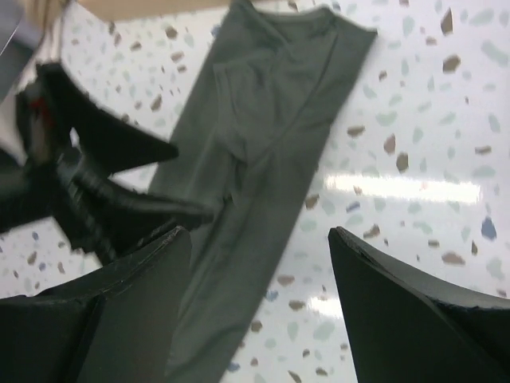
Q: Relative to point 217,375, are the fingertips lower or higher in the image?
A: Higher.
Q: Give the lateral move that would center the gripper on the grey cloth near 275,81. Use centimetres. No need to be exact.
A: 2 centimetres right.
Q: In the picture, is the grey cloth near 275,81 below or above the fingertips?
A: Above.
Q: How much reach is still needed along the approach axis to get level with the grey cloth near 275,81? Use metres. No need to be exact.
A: 0.27 metres.
